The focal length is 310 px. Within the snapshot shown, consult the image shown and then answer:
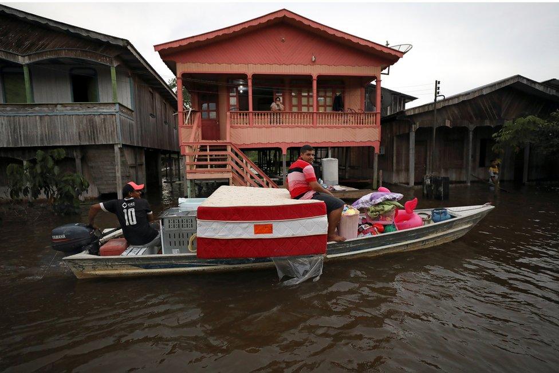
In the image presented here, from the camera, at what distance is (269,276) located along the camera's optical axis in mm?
5488

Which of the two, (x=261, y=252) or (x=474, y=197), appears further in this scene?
(x=474, y=197)

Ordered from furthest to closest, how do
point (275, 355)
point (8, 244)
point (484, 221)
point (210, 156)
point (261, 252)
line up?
point (210, 156) > point (484, 221) > point (8, 244) > point (261, 252) > point (275, 355)

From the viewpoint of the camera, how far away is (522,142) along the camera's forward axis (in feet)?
47.6

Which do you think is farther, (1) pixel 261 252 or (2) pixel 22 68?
(2) pixel 22 68

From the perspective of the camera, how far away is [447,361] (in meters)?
3.35

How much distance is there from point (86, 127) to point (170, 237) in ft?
29.4

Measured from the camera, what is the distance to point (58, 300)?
4.69m

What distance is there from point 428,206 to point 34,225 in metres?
13.1

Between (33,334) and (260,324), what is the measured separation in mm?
2860

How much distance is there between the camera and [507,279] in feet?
17.5

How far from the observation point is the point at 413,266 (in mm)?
5957

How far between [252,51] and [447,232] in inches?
394

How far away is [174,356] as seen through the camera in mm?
3479

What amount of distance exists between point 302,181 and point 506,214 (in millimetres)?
8422

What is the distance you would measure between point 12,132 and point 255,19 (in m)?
10.2

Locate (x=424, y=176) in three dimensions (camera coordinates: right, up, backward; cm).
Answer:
(617, 43, -1296)

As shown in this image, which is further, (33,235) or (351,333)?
(33,235)

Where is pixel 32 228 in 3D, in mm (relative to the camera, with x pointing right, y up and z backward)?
(-7255, -1222, -8977)

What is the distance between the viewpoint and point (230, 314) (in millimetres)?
4289

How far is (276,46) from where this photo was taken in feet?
42.0

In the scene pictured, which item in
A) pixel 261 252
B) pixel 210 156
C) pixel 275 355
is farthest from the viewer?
pixel 210 156

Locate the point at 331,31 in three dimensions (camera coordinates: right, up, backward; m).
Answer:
(2.14, 6.40, -12.61)
